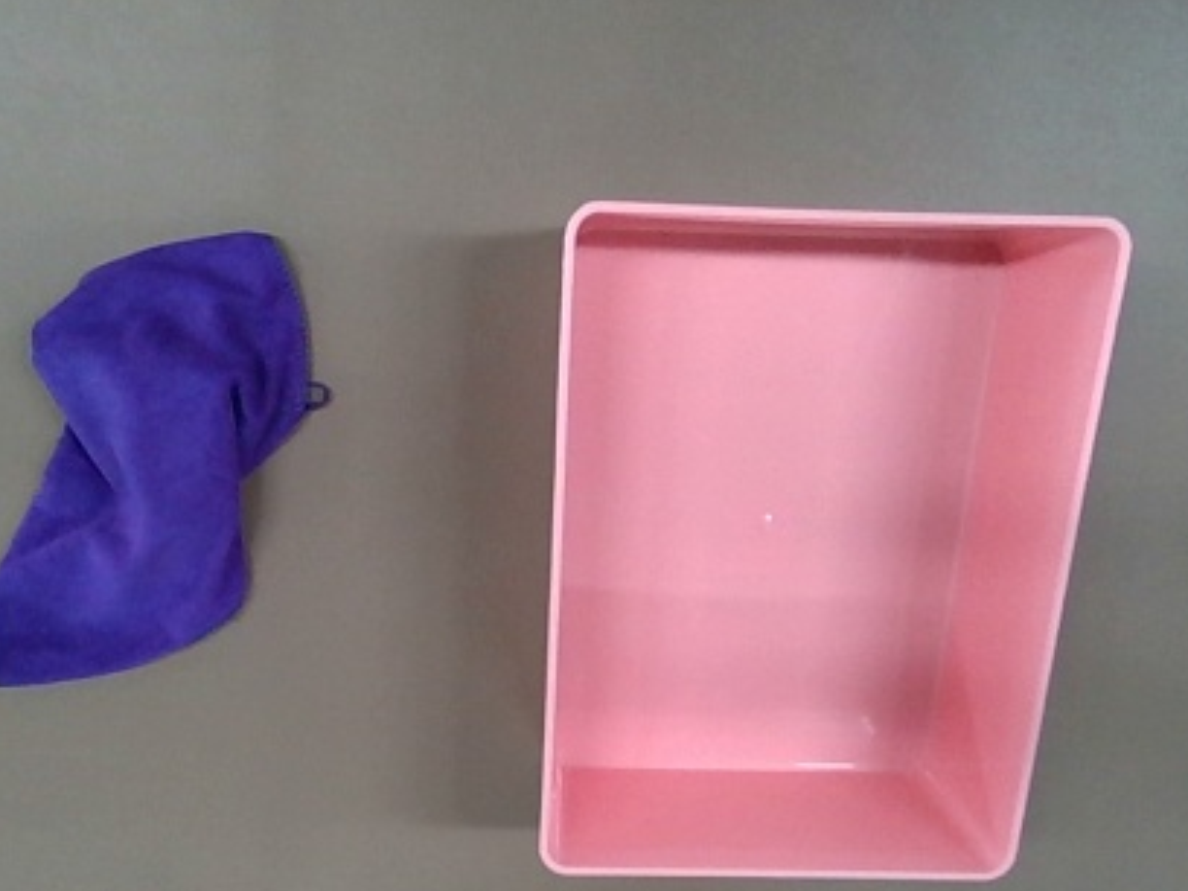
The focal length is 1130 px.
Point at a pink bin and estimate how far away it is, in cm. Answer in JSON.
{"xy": [825, 412], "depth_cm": 59.2}
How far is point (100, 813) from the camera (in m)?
0.670
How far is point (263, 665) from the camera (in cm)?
64.1
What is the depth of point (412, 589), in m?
0.626
